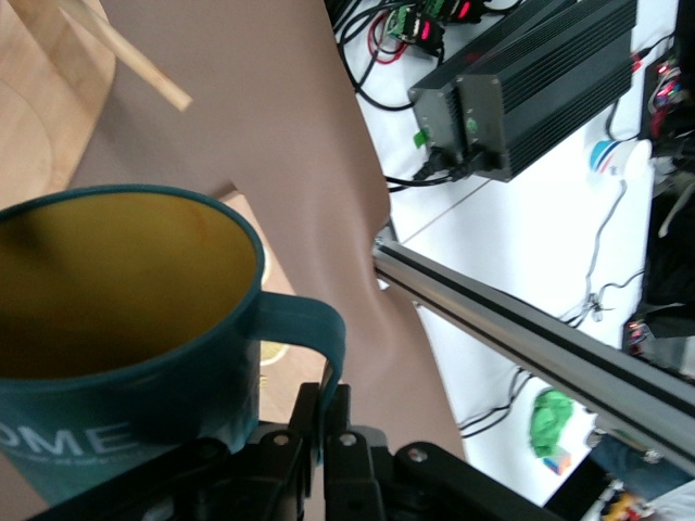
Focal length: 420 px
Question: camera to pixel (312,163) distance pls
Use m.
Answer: Approximately 0.443 meters.

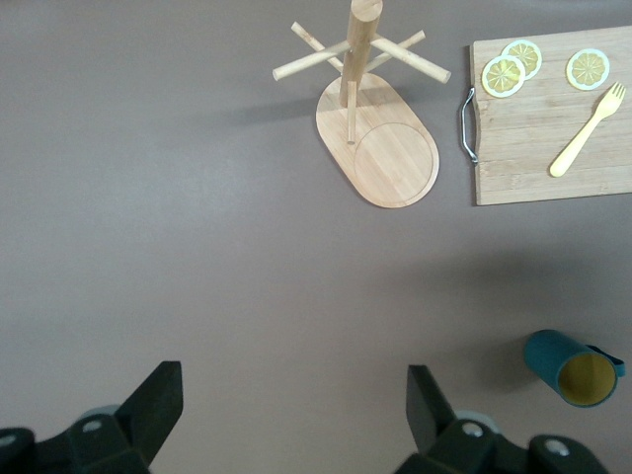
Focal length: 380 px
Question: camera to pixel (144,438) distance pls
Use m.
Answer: Approximately 0.119 meters.

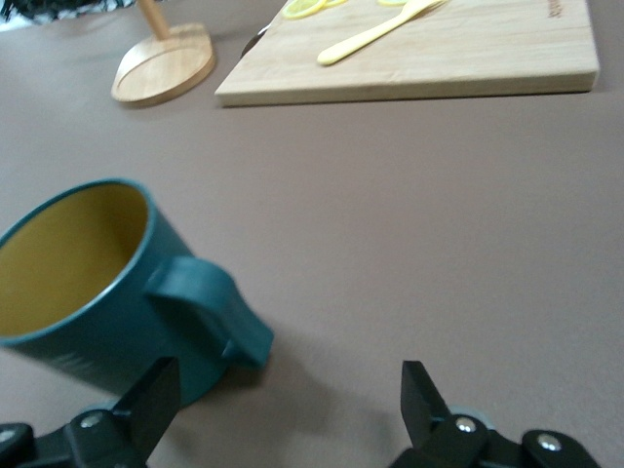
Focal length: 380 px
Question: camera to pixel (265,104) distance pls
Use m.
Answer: Approximately 0.376 meters.

